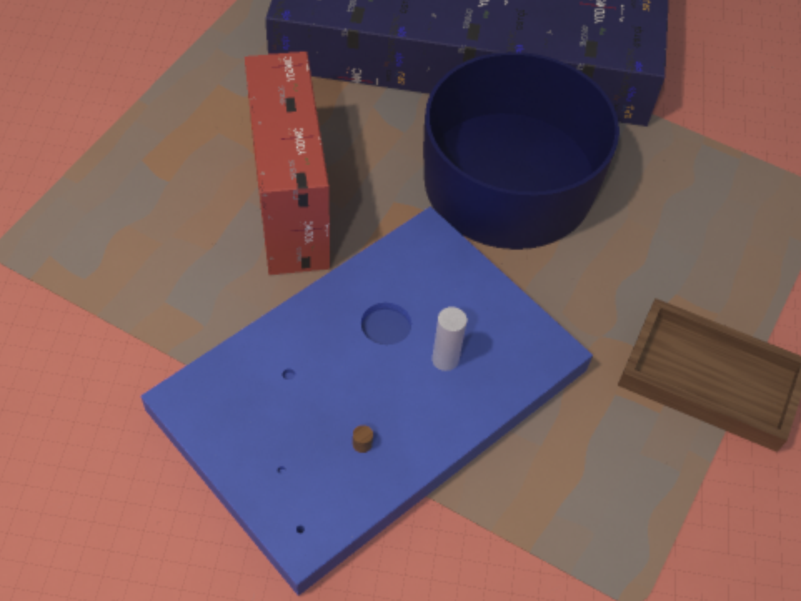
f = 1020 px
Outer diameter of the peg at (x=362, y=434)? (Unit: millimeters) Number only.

10

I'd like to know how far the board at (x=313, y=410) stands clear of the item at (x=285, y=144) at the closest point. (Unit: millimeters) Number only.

10

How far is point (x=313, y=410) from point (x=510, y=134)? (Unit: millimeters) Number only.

236

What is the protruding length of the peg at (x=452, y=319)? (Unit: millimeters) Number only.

39

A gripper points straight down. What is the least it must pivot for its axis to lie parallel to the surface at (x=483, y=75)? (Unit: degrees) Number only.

2

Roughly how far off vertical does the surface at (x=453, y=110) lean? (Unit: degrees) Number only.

4

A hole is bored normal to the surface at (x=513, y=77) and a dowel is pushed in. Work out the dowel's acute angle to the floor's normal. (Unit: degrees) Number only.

88

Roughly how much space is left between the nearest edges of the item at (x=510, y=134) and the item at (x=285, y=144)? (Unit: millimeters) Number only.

62

